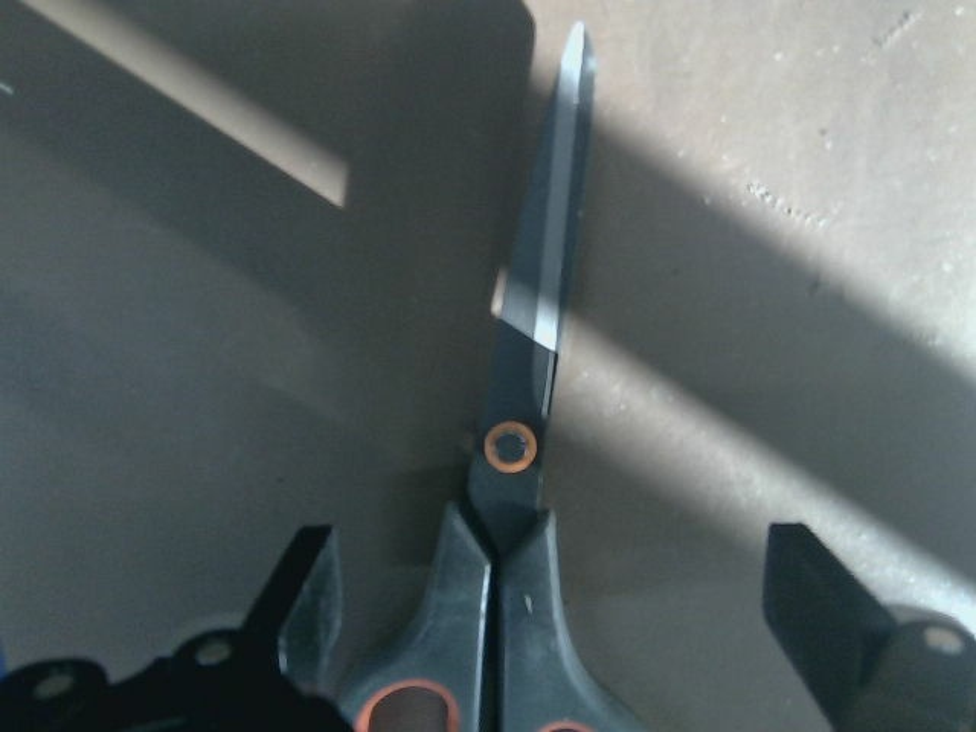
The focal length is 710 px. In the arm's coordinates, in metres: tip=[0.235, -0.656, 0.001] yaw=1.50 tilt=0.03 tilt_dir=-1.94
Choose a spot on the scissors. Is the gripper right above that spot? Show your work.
Scissors: pixel (485, 644)
Where the gripper would land: (551, 536)
Offset right in the image ≈ -0.014 m
Offset up in the image ≈ -0.016 m
Image right, in the arm's axes = (cos(yaw), sin(yaw)) = (cos(1.50), sin(1.50)) = (0.071, 0.997)
Image up, in the arm's axes = (-sin(yaw), cos(yaw)) = (-0.997, 0.071)
Move = offset right × image right + offset up × image up = -0.014 × (0.071, 0.997) + (-0.016) × (-0.997, 0.071) = (0.015, -0.015) m
New position = tip + move = (0.235, -0.656) + (0.015, -0.015) = (0.250, -0.671) m
Distance to move = √(0.015² + (-0.015)²) = 0.021 m
Lined up (within 0.02 m)? 0.021 ≥ 0.02, so no
